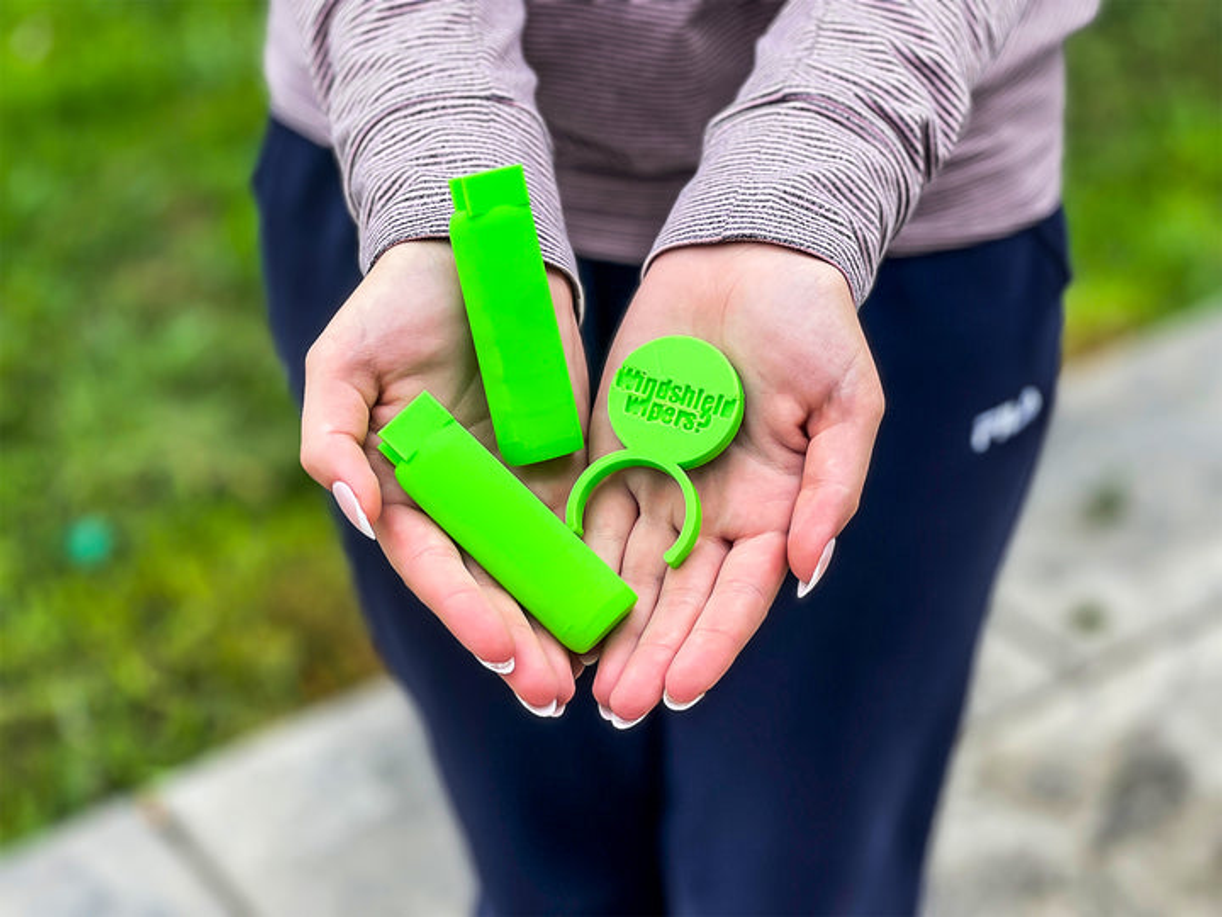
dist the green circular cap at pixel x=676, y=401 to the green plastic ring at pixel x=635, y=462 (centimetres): 3.2
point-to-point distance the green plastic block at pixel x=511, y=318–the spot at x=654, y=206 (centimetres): 8.8
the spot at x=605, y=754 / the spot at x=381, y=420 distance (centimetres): 17.9
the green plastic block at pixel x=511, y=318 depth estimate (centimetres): 69.0
